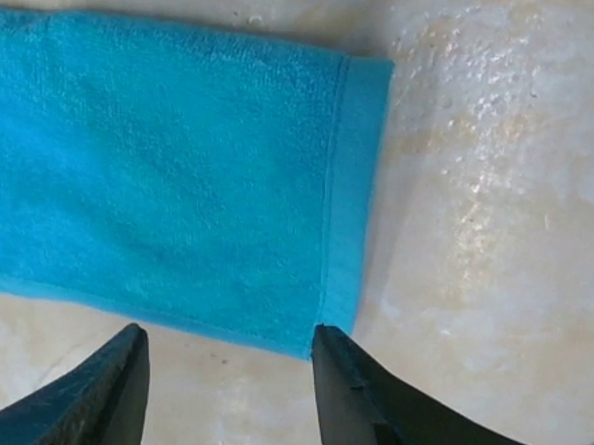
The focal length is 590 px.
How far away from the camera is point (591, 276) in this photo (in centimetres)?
22.3

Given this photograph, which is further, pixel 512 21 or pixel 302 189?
pixel 302 189

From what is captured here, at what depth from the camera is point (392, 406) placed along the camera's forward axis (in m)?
0.091

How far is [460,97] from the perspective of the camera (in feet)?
0.680

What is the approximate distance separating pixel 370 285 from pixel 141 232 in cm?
9.5

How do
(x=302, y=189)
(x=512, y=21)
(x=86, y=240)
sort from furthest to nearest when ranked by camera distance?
(x=86, y=240), (x=302, y=189), (x=512, y=21)

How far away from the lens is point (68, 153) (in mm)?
228

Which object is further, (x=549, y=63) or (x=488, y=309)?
(x=488, y=309)

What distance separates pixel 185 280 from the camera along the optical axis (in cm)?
24.2

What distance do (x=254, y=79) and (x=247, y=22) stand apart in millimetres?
21

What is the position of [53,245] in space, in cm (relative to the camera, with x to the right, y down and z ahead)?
(-10.4, 1.0, 24.5)

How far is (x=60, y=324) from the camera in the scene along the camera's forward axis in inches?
10.60

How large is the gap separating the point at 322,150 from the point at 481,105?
0.055m

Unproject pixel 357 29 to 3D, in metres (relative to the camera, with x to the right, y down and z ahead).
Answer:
(0.020, -0.065, 0.204)

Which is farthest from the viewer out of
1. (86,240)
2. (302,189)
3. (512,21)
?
(86,240)

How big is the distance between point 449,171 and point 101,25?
0.134 metres

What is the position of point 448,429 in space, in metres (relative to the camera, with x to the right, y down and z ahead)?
(0.021, 0.029, 0.082)

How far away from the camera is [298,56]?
19.8 centimetres

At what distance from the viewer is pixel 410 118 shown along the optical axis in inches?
8.35

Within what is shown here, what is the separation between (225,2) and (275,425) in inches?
7.22

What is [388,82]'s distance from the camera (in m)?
0.207

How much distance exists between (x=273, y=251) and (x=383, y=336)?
0.192 feet

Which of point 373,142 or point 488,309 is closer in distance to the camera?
point 373,142
